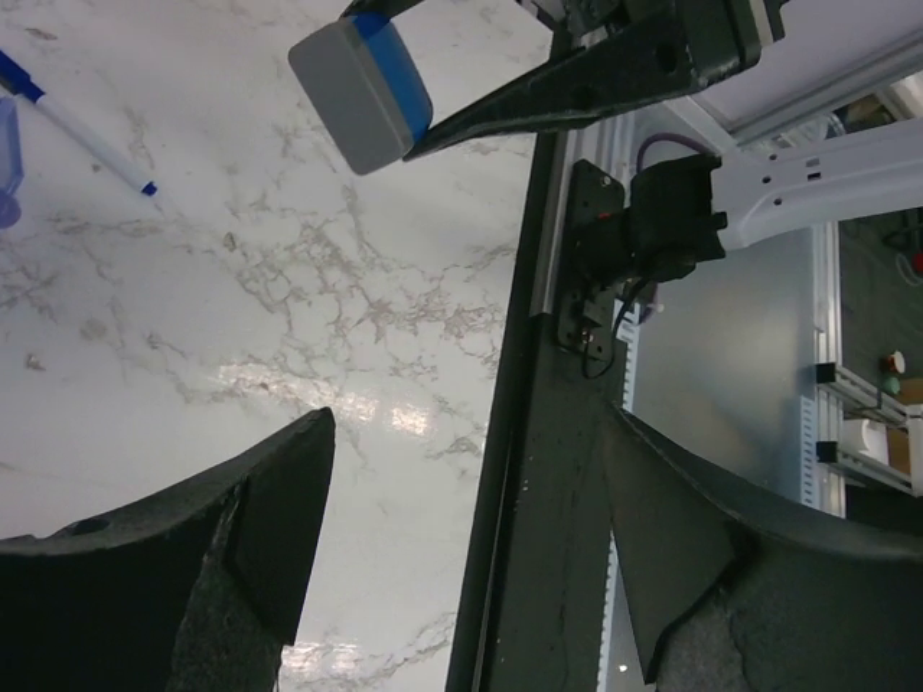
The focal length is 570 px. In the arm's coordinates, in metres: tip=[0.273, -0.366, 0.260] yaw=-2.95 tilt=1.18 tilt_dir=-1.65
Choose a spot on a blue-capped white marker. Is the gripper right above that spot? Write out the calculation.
Blue-capped white marker: pixel (62, 116)
Going straight down, the gripper lands at: (256, 452)
Gap right in the picture ≈ -0.124 m
Gap up in the picture ≈ 0.187 m
Picture right, in the arm's axes = (cos(yaw), sin(yaw)) = (cos(-2.95), sin(-2.95)) = (-0.982, -0.190)
Picture up, in the arm's axes = (-sin(yaw), cos(yaw)) = (0.190, -0.982)
Move = gap right × picture right + gap up × picture up = -0.124 × (-0.982, -0.190) + 0.187 × (0.190, -0.982) = (0.157, -0.160) m
New position = tip + move = (0.273, -0.366) + (0.157, -0.160) = (0.430, -0.526) m
Distance to move = √(0.157² + (-0.160)²) = 0.224 m
Lined up (within 0.02 m)? 0.224 ≥ 0.02, so no
